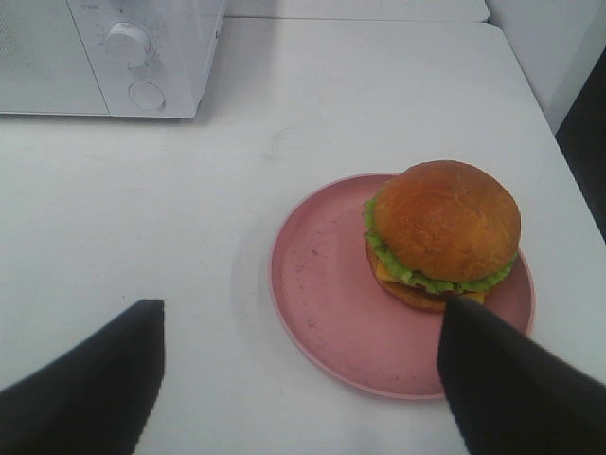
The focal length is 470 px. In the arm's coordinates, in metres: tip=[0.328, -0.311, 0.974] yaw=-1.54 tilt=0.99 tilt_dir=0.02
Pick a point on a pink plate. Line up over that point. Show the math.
Pink plate: at (327, 295)
Where the gripper would land: below the image
Error right in the image ~ 0.029 m
Error up in the image ~ 0.126 m
Image right, in the arm's axes = (cos(yaw), sin(yaw)) = (cos(-1.54), sin(-1.54)) = (0.031, -1.000)
Image up, in the arm's axes = (-sin(yaw), cos(yaw)) = (1.000, 0.031)
Move = error right * image right + error up * image up = 0.029 * (0.031, -1.000) + 0.126 * (1.000, 0.031) = (0.127, -0.025) m
New position = tip + move = (0.328, -0.311) + (0.127, -0.025) = (0.455, -0.336) m
Distance to move = sqrt(0.127**2 + (-0.025)**2) = 0.129 m
Lined up already (within 0.02 m)? 0.129 >= 0.02, so no
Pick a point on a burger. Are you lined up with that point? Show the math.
Burger: at (445, 232)
Where the gripper would land: below the image
Error right in the image ~ 0.103 m
Error up in the image ~ 0.130 m
Image right, in the arm's axes = (cos(yaw), sin(yaw)) = (cos(-1.54), sin(-1.54)) = (0.031, -1.000)
Image up, in the arm's axes = (-sin(yaw), cos(yaw)) = (1.000, 0.031)
Move = error right * image right + error up * image up = 0.103 * (0.031, -1.000) + 0.130 * (1.000, 0.031) = (0.133, -0.099) m
New position = tip + move = (0.328, -0.311) + (0.133, -0.099) = (0.461, -0.410) m
Distance to move = sqrt(0.133**2 + (-0.099)**2) = 0.166 m
Lined up (within 0.02 m)? 0.166 >= 0.02, so no
